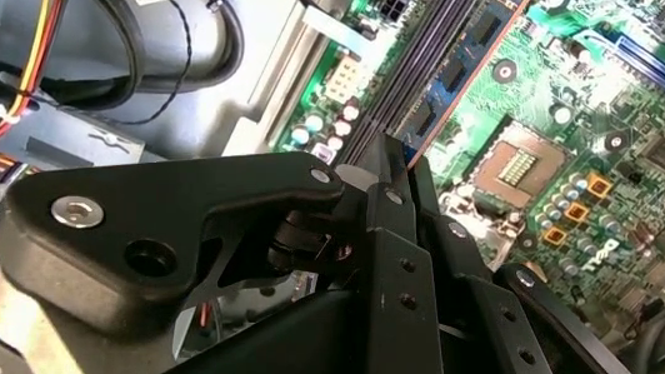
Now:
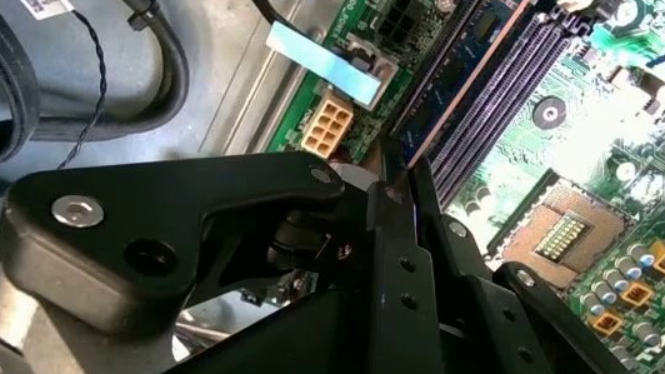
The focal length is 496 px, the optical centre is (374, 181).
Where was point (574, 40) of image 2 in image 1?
[519, 18]
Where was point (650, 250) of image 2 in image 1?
[585, 178]
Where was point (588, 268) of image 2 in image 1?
[538, 191]
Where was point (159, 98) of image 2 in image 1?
[222, 60]
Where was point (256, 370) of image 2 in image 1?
on the gripper
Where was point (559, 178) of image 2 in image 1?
[513, 120]
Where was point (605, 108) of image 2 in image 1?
[545, 68]
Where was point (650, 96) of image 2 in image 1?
[577, 59]
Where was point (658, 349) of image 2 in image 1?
[598, 261]
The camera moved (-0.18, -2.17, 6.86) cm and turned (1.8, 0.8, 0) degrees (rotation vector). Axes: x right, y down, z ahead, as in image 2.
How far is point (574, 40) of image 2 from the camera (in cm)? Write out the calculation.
Match in image 1: (519, 18)
Lens distortion: small
Without the rotation = (519, 18) rotated by (-1.8, -0.8, 0) degrees = (510, 36)
Shift in x = 510 − 574 = -64 px
Pixels from centre = 510 − 374 = 136 px
Depth = (focal length × move right − pixels from centre × move ahead) / shift = (496 × (-0.18) − 136 × 6.86) / (-64) = (-89.28 − 932.96) / (-64) = -1022.24 / (-64) = 16.0 cm
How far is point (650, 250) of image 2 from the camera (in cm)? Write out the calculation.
Match in image 1: (585, 178)
Lens distortion: small
Without the rotation = (585, 178) rotated by (-1.8, -0.8, 0) degrees = (577, 194)
Shift in x = 577 − 650 = -73 px
Pixels from centre = 577 − 374 = 203 px
Depth = (focal length × move right − pixels from centre × move ahead) / shift = (496 × (-0.18) − 203 × 6.86) / (-73) = (-89.28 − 1392.58) / (-73) = -1481.86 / (-73) = 20.3 cm
